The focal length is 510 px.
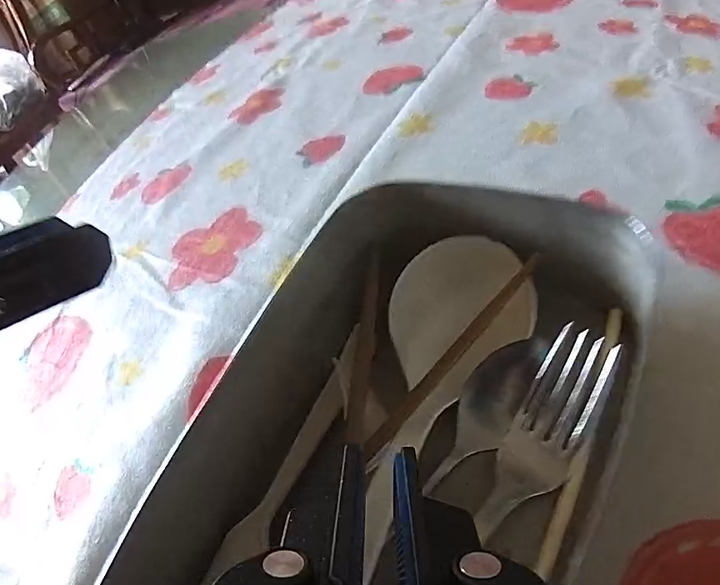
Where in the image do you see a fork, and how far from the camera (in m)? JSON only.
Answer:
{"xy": [554, 392], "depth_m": 0.163}

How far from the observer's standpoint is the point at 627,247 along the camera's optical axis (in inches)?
6.08

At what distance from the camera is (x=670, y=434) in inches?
6.01

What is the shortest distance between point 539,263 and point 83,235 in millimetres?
157

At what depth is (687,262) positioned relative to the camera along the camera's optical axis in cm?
19.4

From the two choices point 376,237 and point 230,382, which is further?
point 376,237

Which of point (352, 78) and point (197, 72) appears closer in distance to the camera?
point (352, 78)

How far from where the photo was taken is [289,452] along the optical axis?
0.635ft

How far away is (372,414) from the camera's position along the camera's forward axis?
7.40 inches

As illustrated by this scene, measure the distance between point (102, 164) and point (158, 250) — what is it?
239 mm

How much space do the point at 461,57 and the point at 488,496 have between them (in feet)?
1.097

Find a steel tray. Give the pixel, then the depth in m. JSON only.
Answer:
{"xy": [637, 259], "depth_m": 0.149}

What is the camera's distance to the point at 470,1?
463mm

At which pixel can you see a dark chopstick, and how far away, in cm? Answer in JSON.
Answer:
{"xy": [367, 334], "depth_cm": 21.4}

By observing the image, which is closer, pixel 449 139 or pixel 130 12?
pixel 449 139

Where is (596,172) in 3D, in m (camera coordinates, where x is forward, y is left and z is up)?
(0.247, -0.124, 0.066)

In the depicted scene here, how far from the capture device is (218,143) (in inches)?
15.96

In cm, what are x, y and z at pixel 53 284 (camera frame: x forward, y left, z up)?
(11.6, 7.9, 0.4)

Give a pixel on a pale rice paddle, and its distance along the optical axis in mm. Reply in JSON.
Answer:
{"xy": [462, 293], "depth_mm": 190}

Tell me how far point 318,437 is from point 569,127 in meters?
0.227

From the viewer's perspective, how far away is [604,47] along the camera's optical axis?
33.3 centimetres
